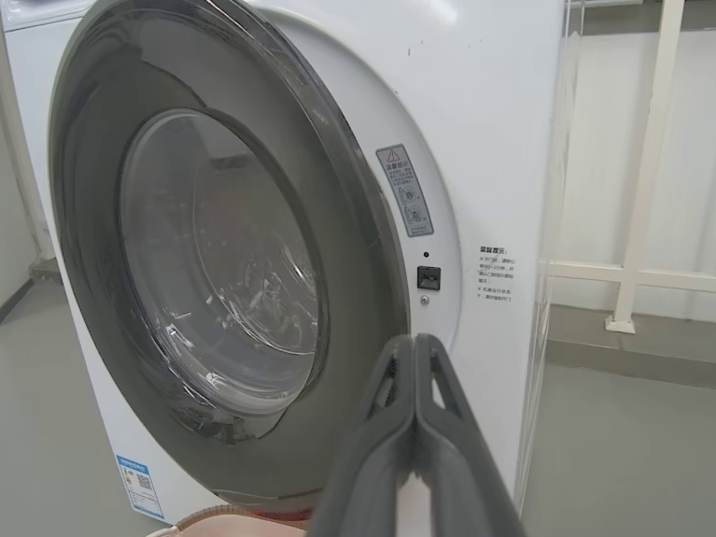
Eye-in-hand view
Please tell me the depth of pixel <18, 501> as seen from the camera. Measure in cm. 83.0 centimetres
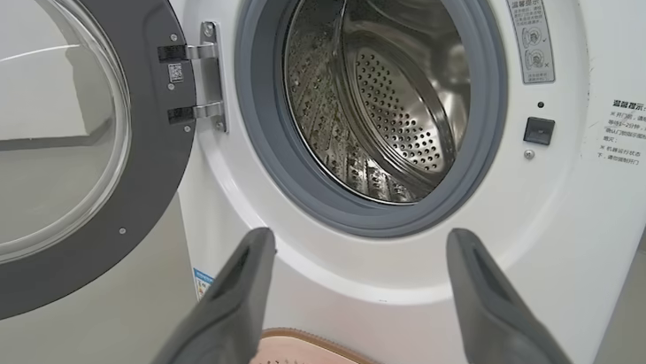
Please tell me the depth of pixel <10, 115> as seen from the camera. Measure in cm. 45.0 centimetres
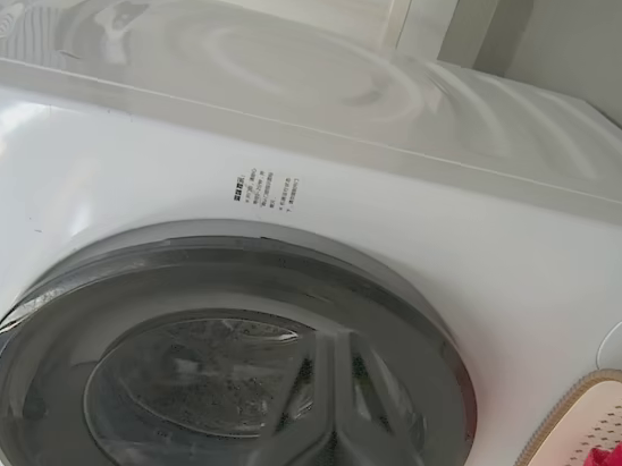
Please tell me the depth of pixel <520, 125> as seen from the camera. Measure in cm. 62.8 centimetres
